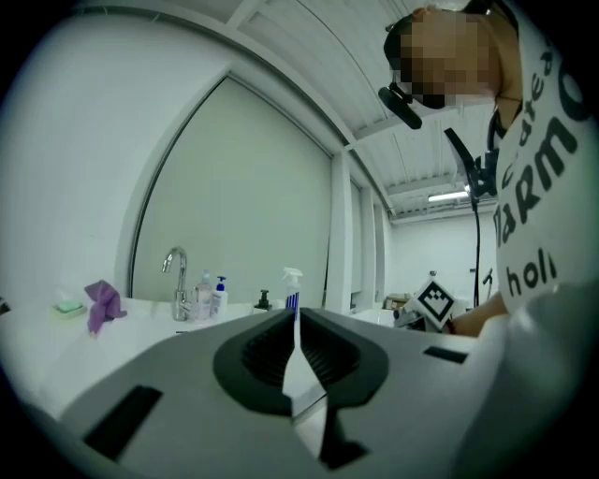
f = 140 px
Input: What's the straight distance from the surface at (403, 143) over to the surface at (177, 236)? Roughly is fine.
Output: 2.8 metres
Input: Ranking the surface at (376, 204) and the surface at (403, 143) by distance from the camera, which comes out farther?
Output: the surface at (376, 204)
Input: What's the range from the camera to the surface at (177, 236)? Roughly is fine.
Output: 0.6 metres
Input: Give me the range from the camera to the surface at (420, 235). Roughly is fine.
Output: 3.2 metres
Input: Depth reading at the surface at (306, 247)? Roughly is fine.
Output: 1.3 metres
Input: From where this photo was taken, how far away is the surface at (392, 198)? Roughly is fine.
Output: 2.9 metres
Input: The surface at (318, 138) is less than 0.9 metres from camera, true? True or false?
Output: false
